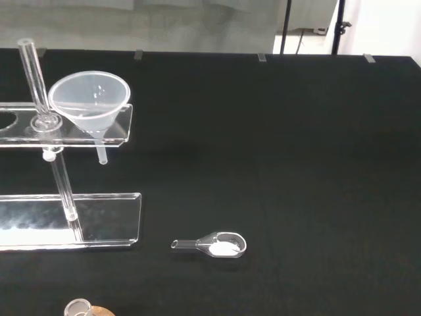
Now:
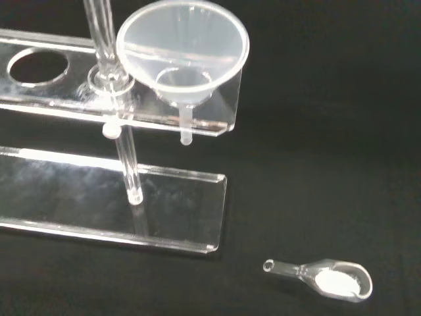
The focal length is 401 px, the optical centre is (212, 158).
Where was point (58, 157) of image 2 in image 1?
[8, 197]
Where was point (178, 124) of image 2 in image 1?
[94, 143]
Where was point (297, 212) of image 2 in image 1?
[194, 210]
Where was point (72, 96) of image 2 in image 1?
[21, 134]
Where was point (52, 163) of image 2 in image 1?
[4, 202]
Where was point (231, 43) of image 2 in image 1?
[120, 92]
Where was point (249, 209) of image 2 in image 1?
[159, 212]
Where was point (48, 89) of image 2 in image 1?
[4, 132]
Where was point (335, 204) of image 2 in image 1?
[220, 200]
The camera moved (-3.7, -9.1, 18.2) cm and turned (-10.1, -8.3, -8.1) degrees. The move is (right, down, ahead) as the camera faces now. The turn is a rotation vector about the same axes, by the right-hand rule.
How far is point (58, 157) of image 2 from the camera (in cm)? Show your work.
Same point in image 1: (8, 197)
Lens distortion: small
Without the rotation = (8, 197) rotated by (10.1, 8.3, 8.1) degrees = (77, 102)
Disparity in y = 102 − 157 = -55 px
Pixels from centre = 102 − 158 = -56 px
Depth = (focal length × move down − pixels from centre × move ahead) ÷ disparity = (401 × (-9.1) − (-56) × 18.2) ÷ (-55) = (-3649.1 − (-1019.2)) ÷ (-55) = -2629.9 ÷ (-55) = 47.8 cm
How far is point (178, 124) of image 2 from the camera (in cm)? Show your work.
Same point in image 1: (94, 143)
Lens distortion: small
Without the rotation = (94, 143) rotated by (10.1, 8.3, 8.1) degrees = (161, 60)
Disparity in y = 60 − 124 = -64 px
Pixels from centre = 60 − 158 = -98 px
Depth = (focal length × move down − pixels from centre × move ahead) ÷ disparity = (401 × (-9.1) − (-98) × 18.2) ÷ (-64) = (-3649.1 − (-1783.6)) ÷ (-64) = -1865.5 ÷ (-64) = 29.1 cm
